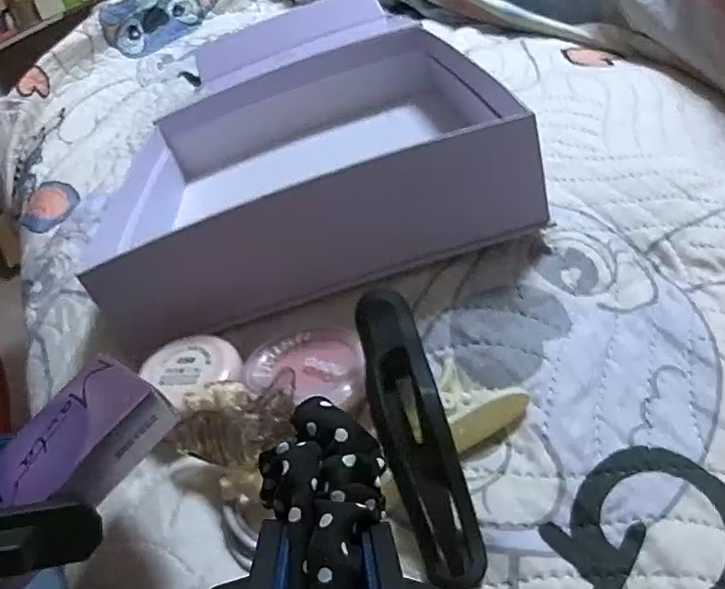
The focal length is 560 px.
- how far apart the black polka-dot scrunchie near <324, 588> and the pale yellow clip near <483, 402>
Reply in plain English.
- Estimated: 10.6cm.
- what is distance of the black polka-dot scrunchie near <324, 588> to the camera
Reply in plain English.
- It's 9.7cm away.
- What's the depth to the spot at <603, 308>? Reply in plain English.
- It's roughly 23.0cm from the lens.
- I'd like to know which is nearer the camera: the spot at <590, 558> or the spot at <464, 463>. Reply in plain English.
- The spot at <590, 558>.
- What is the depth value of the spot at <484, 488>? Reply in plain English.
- The spot at <484, 488> sits about 17.7cm away.
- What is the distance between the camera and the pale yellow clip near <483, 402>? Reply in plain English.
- The depth is 18.9cm.
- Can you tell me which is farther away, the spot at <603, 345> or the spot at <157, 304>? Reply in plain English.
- The spot at <157, 304> is further.
